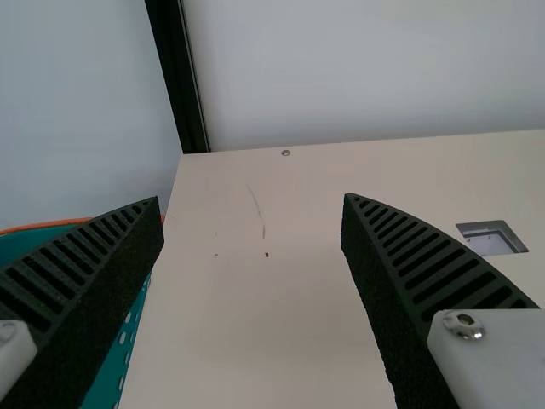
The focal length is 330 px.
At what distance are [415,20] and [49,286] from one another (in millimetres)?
537

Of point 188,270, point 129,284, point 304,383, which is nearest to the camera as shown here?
point 129,284

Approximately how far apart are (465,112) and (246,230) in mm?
445

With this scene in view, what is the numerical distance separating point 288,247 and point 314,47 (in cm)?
29.5

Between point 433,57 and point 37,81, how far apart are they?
1.921ft

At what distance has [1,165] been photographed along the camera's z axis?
55.5 centimetres

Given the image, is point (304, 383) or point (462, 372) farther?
point (304, 383)

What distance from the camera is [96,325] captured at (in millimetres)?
90

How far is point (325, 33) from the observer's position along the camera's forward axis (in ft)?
1.531

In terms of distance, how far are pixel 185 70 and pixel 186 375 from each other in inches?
14.21

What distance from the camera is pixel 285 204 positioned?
43.2 centimetres

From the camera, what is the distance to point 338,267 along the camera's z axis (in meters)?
0.358

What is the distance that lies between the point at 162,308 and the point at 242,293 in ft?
0.261

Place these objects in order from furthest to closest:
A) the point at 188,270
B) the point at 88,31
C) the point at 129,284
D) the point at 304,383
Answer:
the point at 88,31
the point at 188,270
the point at 304,383
the point at 129,284

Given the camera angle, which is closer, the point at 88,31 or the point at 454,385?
the point at 454,385

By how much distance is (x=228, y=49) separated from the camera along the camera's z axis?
47.0 centimetres

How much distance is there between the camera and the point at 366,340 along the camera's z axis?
29.8 centimetres

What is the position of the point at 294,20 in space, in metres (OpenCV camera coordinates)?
(0.030, -0.244, 0.452)

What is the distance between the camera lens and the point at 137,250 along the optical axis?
4.51 inches

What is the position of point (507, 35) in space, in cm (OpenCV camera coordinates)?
(35.0, -24.5, 49.1)

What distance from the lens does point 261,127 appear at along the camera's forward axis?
555 millimetres

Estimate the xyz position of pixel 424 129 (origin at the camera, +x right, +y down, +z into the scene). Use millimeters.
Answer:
(269, -123, 585)

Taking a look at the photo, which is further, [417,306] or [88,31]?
[88,31]
